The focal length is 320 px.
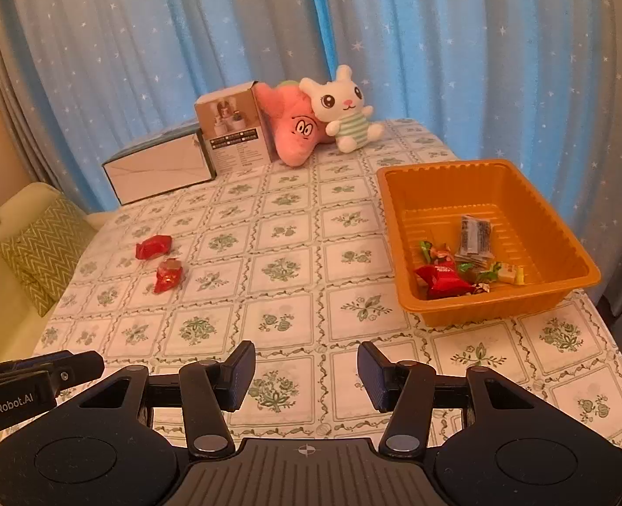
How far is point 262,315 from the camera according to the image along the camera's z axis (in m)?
0.380

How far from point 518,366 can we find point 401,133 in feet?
2.063

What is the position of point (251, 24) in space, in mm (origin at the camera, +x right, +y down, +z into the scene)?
(-164, -652, 762)

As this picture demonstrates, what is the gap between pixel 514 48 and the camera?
2.036 ft

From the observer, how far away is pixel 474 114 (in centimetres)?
82.3

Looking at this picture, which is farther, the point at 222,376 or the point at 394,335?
the point at 394,335

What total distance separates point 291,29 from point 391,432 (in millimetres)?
894

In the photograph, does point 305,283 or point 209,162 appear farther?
point 209,162

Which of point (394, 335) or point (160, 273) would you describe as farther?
point (160, 273)

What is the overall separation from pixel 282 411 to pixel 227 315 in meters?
0.153

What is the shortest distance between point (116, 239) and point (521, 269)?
2.390 ft

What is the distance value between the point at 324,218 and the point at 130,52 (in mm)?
949

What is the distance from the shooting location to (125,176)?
0.705 metres

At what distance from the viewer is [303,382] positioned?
30.0 centimetres

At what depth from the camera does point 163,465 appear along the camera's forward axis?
0.046 m

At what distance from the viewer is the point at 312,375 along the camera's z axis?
30.4cm

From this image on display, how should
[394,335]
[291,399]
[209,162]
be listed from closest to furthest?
[291,399]
[394,335]
[209,162]

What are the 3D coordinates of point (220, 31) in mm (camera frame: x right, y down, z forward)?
(-263, -658, 785)

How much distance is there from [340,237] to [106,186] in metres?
1.316

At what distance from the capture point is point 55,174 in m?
1.229

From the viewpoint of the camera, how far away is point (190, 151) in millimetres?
684

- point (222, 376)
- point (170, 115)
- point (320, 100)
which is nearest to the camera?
point (222, 376)

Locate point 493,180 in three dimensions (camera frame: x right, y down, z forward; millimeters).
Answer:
(281, -114, 442)
